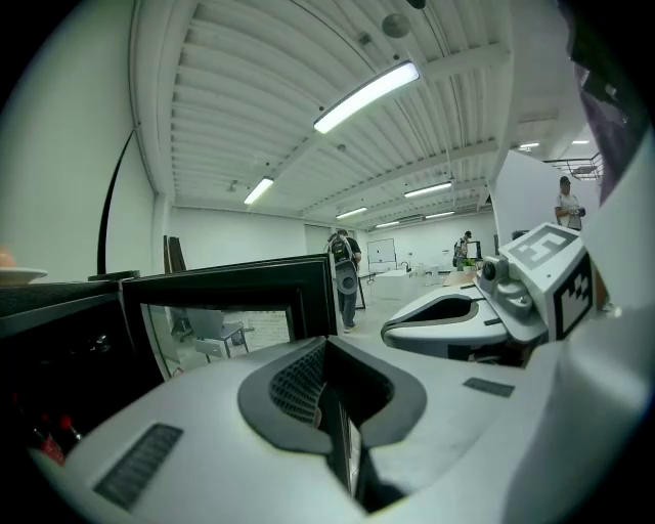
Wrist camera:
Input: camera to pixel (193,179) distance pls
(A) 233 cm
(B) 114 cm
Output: A
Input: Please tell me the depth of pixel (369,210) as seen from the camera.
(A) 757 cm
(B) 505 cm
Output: B
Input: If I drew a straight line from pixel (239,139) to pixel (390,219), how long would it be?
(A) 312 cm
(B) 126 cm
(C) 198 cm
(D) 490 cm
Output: D
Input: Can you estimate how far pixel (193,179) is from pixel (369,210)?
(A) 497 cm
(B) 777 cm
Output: A
